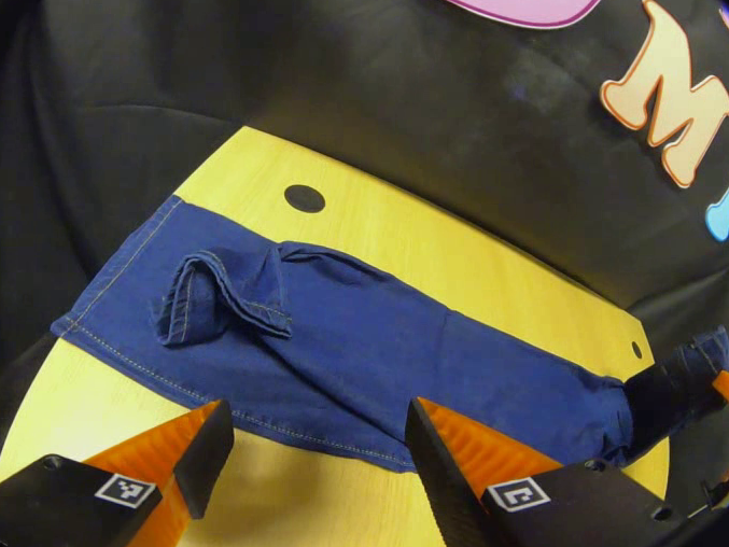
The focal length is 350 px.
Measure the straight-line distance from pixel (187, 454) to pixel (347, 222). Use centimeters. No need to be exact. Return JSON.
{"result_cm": 34}

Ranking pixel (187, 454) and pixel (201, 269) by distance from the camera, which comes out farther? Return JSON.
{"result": "pixel (201, 269)"}

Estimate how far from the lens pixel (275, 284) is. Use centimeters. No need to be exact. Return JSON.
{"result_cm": 28}

